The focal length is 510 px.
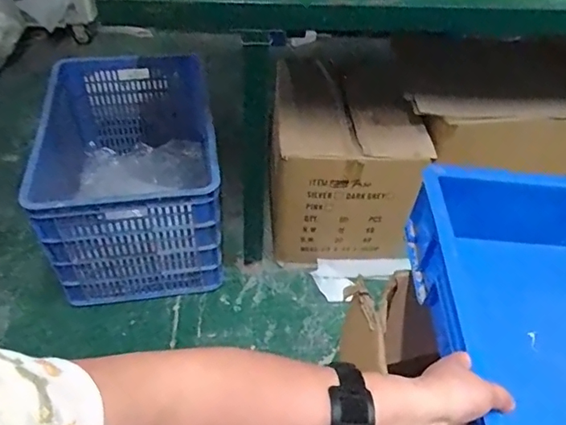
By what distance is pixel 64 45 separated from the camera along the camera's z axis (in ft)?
7.77

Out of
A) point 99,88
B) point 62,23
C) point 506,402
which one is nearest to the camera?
point 506,402

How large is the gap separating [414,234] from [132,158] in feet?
3.79

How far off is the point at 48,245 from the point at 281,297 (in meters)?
0.60

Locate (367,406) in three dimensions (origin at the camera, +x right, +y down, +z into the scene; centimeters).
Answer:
(6.4, 14.8, 38.8)

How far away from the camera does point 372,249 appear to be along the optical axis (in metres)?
1.40

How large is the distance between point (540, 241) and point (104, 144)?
1.41 m

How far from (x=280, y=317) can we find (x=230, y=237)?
0.31m

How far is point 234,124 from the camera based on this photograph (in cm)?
130.4

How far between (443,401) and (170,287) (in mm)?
1031

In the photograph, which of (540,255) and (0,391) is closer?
(0,391)

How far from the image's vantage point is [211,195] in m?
1.15

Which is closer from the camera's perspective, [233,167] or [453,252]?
[453,252]

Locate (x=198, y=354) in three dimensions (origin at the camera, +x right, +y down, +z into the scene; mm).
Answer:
(-62, 105, 376)

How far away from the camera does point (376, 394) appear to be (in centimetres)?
39.5

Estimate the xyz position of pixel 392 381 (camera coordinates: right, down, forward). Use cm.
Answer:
(8.8, 13.5, 40.6)

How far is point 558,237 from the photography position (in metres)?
0.73

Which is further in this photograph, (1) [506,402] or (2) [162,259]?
(2) [162,259]

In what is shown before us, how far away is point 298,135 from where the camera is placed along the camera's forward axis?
1.24 meters

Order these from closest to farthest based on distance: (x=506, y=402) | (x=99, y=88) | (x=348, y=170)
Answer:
1. (x=506, y=402)
2. (x=348, y=170)
3. (x=99, y=88)

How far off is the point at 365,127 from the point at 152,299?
28.25 inches

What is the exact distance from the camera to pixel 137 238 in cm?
118.7

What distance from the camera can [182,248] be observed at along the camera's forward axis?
1.25m
